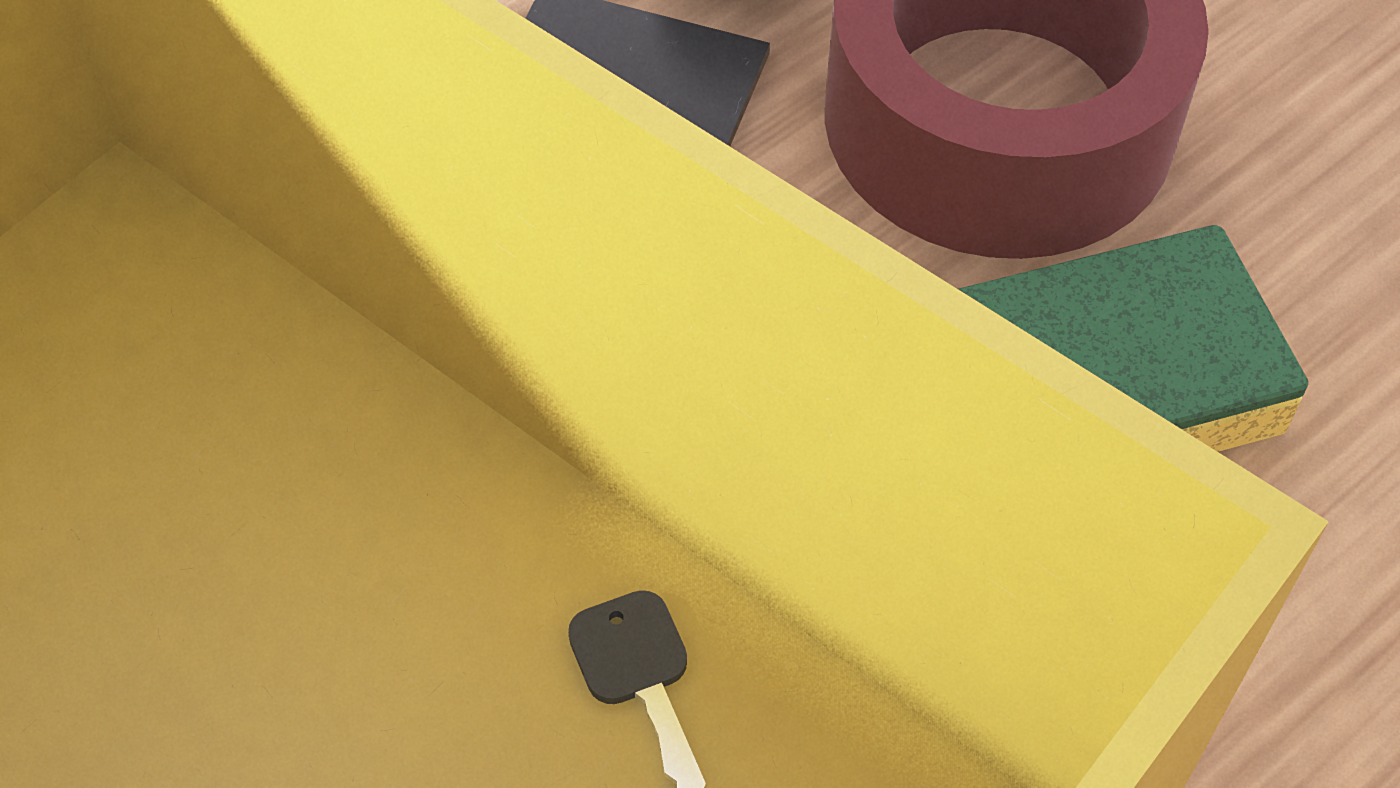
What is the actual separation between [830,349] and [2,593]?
0.830ft

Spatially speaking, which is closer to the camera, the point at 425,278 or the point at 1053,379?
the point at 1053,379

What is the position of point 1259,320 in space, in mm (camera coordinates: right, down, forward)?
(157, -21, 575)

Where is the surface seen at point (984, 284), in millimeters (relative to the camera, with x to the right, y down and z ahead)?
(81, -31, 581)

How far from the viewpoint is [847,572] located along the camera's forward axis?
0.504m

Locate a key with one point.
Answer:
(638, 669)

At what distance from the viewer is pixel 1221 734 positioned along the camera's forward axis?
1.754 ft

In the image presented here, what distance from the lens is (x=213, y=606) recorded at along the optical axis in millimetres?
549

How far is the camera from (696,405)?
0.496m

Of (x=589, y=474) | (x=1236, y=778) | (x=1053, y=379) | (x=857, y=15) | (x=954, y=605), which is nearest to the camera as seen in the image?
(x=1053, y=379)

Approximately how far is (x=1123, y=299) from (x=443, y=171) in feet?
0.658

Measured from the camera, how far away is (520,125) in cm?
45.8

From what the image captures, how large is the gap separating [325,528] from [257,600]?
27 mm

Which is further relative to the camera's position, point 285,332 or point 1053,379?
point 285,332

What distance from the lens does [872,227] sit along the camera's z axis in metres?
0.624

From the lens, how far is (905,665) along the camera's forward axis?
51.9cm

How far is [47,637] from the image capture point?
21.41 inches

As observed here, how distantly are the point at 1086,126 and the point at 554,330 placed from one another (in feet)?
0.564
